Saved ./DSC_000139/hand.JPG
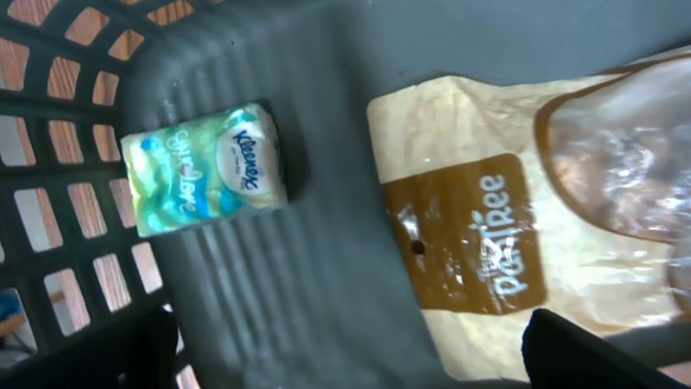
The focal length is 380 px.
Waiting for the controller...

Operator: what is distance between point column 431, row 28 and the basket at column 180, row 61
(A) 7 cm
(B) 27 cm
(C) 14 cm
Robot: (C) 14 cm
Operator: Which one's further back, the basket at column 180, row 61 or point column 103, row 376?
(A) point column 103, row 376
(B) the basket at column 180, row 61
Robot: (B) the basket at column 180, row 61
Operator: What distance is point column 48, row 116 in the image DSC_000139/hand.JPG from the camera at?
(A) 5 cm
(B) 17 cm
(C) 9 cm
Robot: (B) 17 cm
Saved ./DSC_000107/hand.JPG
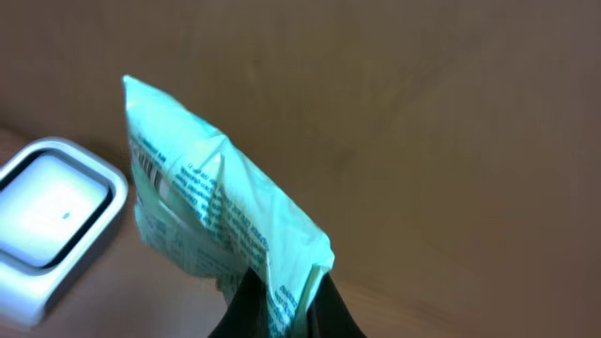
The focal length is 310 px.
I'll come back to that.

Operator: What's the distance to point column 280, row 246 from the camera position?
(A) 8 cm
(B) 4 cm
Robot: (A) 8 cm
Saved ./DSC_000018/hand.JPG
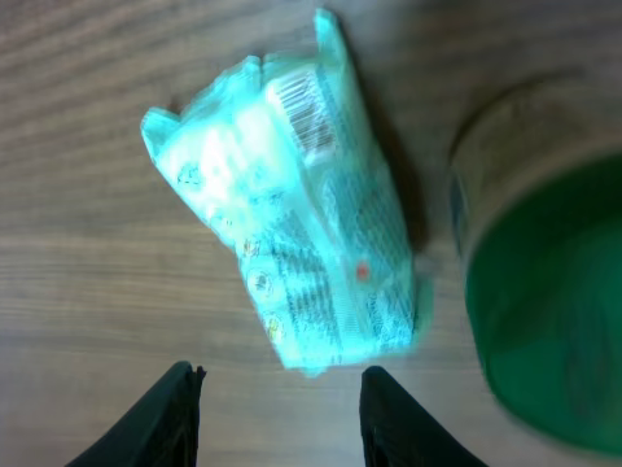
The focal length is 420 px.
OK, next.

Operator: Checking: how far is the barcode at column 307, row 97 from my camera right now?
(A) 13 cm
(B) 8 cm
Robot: (A) 13 cm
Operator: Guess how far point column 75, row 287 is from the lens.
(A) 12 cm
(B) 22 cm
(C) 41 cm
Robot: (B) 22 cm
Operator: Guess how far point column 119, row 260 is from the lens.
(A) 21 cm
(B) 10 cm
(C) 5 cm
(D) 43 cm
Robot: (A) 21 cm
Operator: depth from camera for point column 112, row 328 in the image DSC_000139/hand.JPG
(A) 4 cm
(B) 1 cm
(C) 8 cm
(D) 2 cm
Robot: (C) 8 cm
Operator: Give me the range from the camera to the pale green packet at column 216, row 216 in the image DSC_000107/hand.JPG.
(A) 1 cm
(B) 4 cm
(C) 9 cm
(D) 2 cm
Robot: (C) 9 cm
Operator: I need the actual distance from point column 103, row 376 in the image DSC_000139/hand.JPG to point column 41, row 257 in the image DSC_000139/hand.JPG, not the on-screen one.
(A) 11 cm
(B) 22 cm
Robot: (A) 11 cm
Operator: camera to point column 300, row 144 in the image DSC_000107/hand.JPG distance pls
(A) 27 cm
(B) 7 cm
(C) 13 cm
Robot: (A) 27 cm
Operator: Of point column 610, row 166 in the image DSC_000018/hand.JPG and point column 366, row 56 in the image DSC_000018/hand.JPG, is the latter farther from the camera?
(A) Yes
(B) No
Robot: (A) Yes
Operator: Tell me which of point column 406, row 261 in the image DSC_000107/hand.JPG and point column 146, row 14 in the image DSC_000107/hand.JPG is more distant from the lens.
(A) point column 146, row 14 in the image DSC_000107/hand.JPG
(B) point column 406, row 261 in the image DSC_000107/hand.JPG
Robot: (B) point column 406, row 261 in the image DSC_000107/hand.JPG
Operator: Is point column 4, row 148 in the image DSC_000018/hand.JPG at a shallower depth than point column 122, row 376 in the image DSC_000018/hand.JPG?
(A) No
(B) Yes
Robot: (B) Yes
